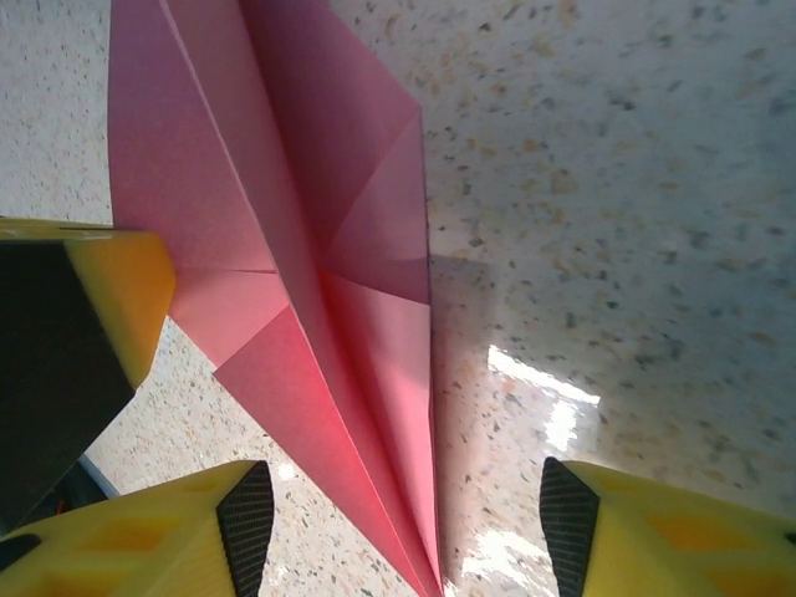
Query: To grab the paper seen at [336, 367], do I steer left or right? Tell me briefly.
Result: Easy: left.
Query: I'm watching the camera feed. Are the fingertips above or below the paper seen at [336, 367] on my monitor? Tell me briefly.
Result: The fingertips appear below the paper seen at [336, 367] in the image.
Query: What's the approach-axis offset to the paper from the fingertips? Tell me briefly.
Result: That'd be 4.1 cm.
